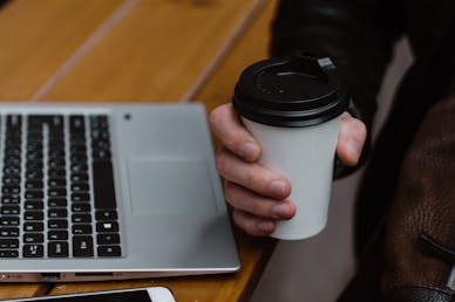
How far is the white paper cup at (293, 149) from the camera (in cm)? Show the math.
Edges: (268, 59), (319, 233)
Actual span ≈ 15.4 cm
Apparent span = sqrt((319 - 268)^2 + (233 - 59)^2) = 181 px
Focal length ≈ 810 px
Distance = focal length * actual span / apparent span = 810 * 15.4 / 181 = 68.9 cm
